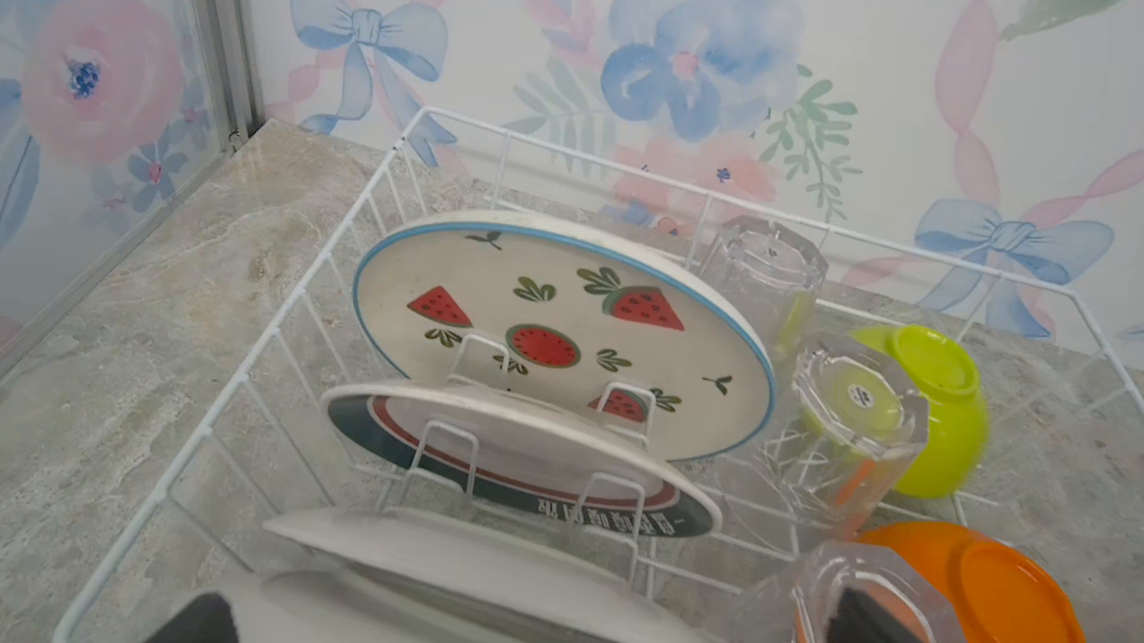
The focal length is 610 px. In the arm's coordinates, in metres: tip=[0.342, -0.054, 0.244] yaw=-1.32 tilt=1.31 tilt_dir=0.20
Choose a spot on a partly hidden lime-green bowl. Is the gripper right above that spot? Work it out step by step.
Partly hidden lime-green bowl: at (931, 357)
Where the gripper would land: below the image
Error right in the image ≈ 0.265 m
Error up in the image ≈ 0.199 m
Image right, in the arm's axes = (cos(yaw), sin(yaw)) = (cos(-1.32), sin(-1.32)) = (0.248, -0.969)
Image up, in the arm's axes = (-sin(yaw), cos(yaw)) = (0.969, 0.248)
Move = error right × image right + error up × image up = 0.265 × (0.248, -0.969) + 0.199 × (0.969, 0.248) = (0.259, -0.207) m
New position = tip + move = (0.342, -0.054) + (0.259, -0.207) = (0.601, -0.261) m
Distance to move = √(0.259² + (-0.207)²) = 0.332 m
Lined up (within 0.02 m)? 0.332 ≥ 0.02, so no
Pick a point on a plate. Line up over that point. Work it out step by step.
Plate: at (597, 315)
Where the gripper would land: below the image
Error right in the image ≈ 0.037 m
Error up in the image ≈ 0.123 m
Image right, in the arm's axes = (cos(yaw), sin(yaw)) = (cos(-1.32), sin(-1.32)) = (0.248, -0.969)
Image up, in the arm's axes = (-sin(yaw), cos(yaw)) = (0.969, 0.248)
Move = error right × image right + error up × image up = 0.037 × (0.248, -0.969) + 0.123 × (0.969, 0.248) = (0.128, -0.005) m
New position = tip + move = (0.342, -0.054) + (0.128, -0.005) = (0.470, -0.059) m
Distance to move = √(0.128² + (-0.005)²) = 0.128 m
Lined up before moving (within 0.02 m)? 0.128 ≥ 0.02, so no
